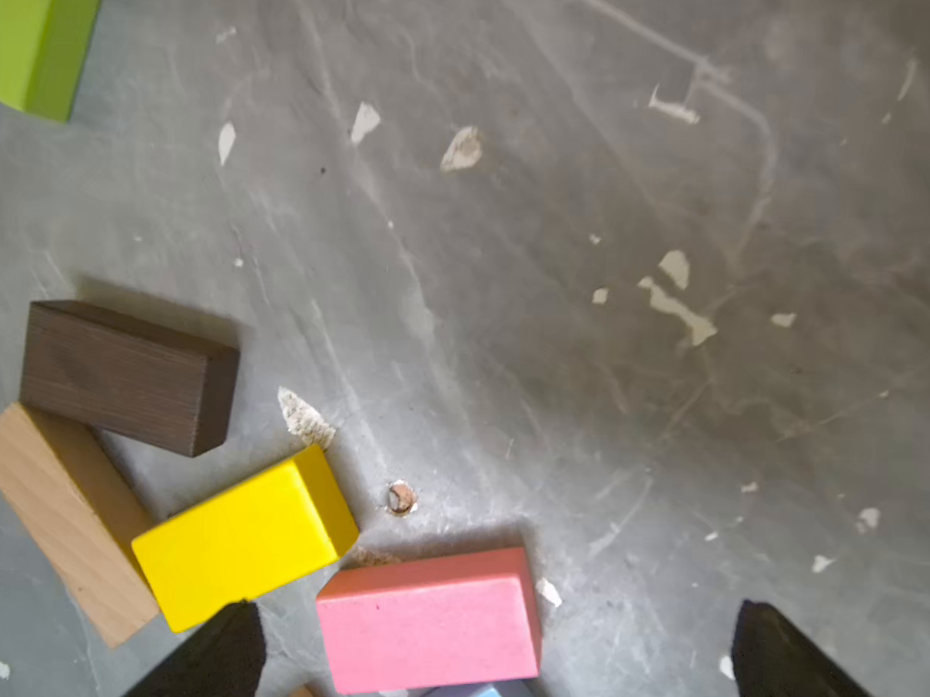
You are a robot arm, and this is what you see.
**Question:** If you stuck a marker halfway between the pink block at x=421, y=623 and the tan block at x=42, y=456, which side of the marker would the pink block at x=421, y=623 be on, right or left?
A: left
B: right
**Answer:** B

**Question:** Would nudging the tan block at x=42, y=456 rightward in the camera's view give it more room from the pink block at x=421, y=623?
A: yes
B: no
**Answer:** B

